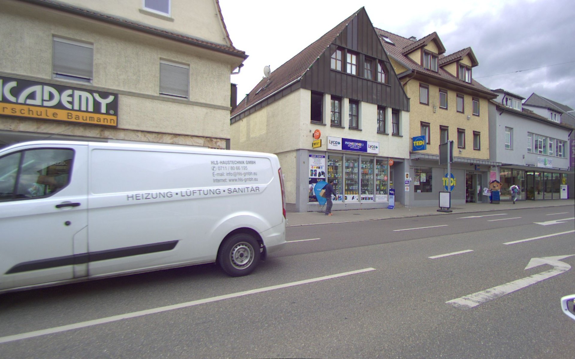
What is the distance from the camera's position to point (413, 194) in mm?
20335

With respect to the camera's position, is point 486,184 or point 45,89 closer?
point 45,89

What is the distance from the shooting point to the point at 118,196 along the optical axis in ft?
12.3

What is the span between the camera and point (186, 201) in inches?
162

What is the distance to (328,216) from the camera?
531 inches

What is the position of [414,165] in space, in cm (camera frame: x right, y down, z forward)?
(890, -108, 2100)

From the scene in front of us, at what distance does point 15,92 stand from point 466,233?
14.7 meters

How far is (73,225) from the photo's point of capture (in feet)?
11.4

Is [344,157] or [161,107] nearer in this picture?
[161,107]

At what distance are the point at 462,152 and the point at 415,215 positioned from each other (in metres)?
12.3

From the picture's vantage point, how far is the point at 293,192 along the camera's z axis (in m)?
5.19

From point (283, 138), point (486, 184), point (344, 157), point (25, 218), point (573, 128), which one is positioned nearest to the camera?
point (25, 218)

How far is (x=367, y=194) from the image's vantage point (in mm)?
18120

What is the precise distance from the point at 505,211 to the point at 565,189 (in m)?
31.3

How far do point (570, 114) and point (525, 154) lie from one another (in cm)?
1808

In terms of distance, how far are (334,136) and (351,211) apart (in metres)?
4.15

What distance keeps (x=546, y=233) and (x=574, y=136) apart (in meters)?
36.1

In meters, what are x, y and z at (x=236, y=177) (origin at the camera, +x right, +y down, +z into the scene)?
(-0.84, -0.06, 4.63)

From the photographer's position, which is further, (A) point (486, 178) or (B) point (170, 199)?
(A) point (486, 178)

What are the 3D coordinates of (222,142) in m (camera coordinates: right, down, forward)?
(-2.99, -1.70, 13.23)

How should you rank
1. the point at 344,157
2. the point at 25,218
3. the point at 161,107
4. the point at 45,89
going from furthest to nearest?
the point at 344,157, the point at 161,107, the point at 45,89, the point at 25,218

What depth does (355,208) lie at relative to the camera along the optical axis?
1703 cm

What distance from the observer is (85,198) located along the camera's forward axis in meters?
3.57
